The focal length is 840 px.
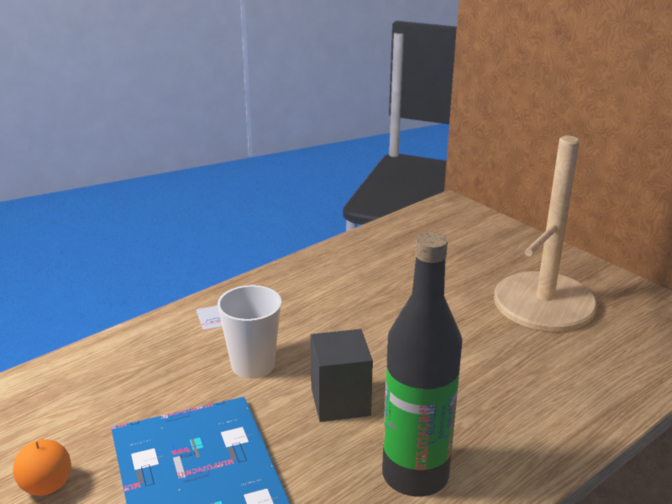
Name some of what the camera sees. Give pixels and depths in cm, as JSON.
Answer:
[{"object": "cup", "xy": [250, 334], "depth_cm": 104.6}, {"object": "bottle", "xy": [422, 380], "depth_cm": 83.6}, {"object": "box", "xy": [341, 375], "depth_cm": 98.9}]

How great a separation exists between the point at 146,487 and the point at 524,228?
0.814 metres

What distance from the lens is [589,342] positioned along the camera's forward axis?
1164 millimetres

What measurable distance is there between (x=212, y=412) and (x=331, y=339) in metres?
0.170

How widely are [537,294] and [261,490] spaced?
0.536 metres

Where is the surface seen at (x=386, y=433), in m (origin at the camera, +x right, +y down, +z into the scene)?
(0.055, 0.195, 0.904)

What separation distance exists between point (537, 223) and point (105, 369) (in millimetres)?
760

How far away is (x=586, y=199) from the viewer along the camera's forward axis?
4.416 ft

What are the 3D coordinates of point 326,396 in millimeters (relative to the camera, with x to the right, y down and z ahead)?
(-12, 172, 1001)

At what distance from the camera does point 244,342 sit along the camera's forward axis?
3.458ft

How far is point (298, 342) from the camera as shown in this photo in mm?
1161

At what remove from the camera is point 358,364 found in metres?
0.985

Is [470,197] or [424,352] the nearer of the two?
[424,352]

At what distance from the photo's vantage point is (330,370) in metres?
0.983

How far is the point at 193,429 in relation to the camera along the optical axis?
993 millimetres

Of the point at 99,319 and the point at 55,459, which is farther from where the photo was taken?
the point at 99,319

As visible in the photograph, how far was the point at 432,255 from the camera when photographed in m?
0.790
